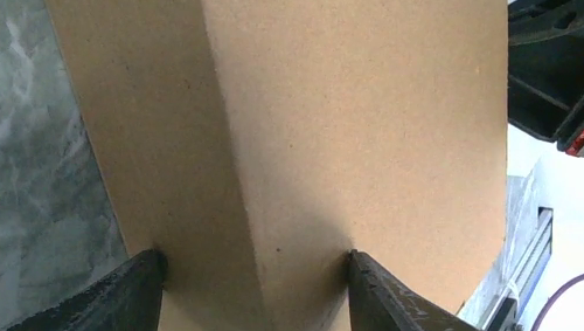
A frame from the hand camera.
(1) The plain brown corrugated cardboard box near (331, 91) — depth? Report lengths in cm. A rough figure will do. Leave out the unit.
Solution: 13
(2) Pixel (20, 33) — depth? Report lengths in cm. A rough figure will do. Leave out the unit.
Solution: 13
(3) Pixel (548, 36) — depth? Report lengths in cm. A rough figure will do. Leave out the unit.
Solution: 23
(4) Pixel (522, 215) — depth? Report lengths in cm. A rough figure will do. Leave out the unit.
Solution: 56
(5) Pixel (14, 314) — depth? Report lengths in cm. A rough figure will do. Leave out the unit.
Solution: 13
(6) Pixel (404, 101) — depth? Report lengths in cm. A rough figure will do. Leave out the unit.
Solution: 16
